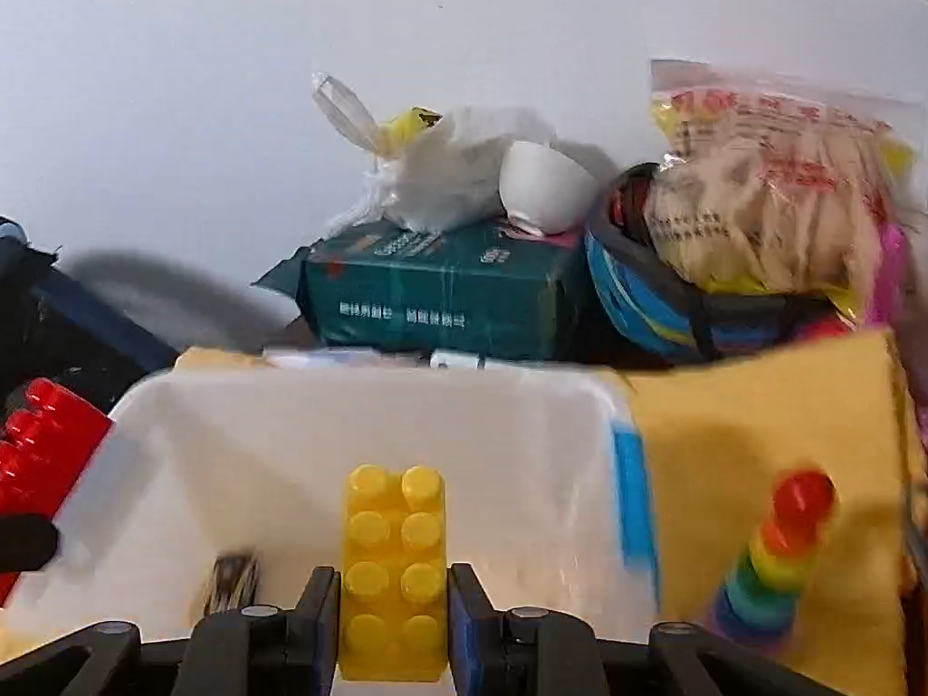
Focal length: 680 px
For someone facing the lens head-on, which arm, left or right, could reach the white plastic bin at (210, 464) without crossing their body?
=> Right
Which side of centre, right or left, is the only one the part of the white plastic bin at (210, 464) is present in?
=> Left
